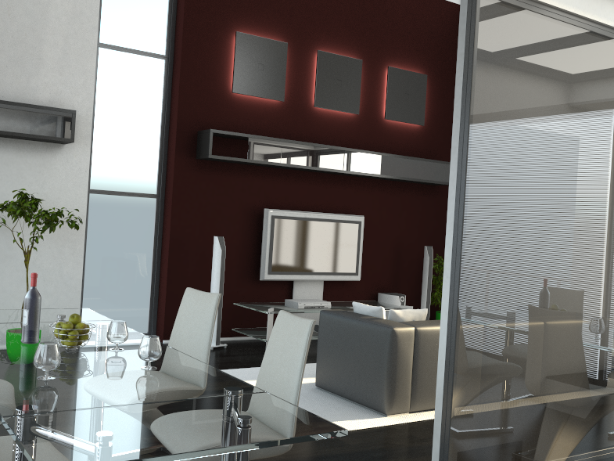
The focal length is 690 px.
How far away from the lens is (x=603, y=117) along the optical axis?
2.94 meters

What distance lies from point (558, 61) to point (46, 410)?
2543 mm

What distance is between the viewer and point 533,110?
10.6 feet

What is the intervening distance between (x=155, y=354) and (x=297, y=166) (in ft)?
17.0

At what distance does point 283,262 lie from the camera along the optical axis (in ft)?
25.9

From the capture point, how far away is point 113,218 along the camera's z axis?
717 centimetres

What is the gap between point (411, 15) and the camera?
9.09 meters

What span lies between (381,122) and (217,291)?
10.6 feet

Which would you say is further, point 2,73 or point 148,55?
point 148,55

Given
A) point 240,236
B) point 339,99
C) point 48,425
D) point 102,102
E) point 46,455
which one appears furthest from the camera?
point 339,99

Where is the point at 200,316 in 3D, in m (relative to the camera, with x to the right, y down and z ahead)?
(-0.58, 0.47, 3.78)

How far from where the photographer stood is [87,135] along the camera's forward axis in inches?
266

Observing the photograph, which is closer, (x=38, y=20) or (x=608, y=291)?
(x=608, y=291)

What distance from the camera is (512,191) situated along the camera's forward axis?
3308mm

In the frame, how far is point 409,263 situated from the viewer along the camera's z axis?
30.4ft

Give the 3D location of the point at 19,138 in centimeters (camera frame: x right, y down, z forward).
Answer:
(-265, -85, 628)

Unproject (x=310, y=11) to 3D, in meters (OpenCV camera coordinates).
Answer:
(0.04, -2.60, 8.19)

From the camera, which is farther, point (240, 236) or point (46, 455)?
point (240, 236)

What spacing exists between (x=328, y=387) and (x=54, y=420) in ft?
12.2

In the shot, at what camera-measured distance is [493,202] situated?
3.40 metres

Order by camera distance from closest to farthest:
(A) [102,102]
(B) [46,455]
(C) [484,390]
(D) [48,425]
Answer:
(B) [46,455], (D) [48,425], (C) [484,390], (A) [102,102]

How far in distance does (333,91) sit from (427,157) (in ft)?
5.84

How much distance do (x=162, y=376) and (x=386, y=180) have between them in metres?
6.56
